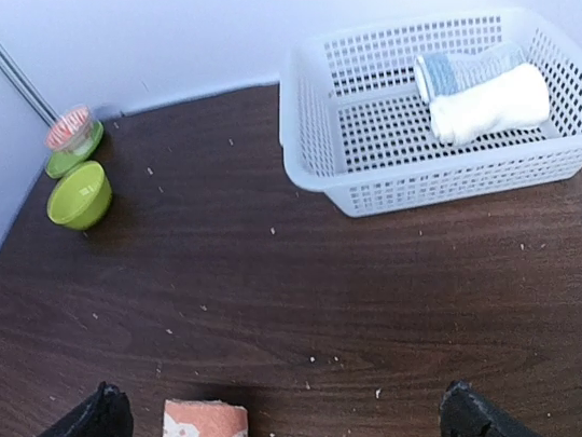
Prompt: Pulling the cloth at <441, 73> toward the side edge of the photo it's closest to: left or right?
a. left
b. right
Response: b.

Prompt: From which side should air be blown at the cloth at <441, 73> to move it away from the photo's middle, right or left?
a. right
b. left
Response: b.

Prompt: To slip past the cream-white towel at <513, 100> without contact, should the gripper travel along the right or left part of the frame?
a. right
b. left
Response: b.

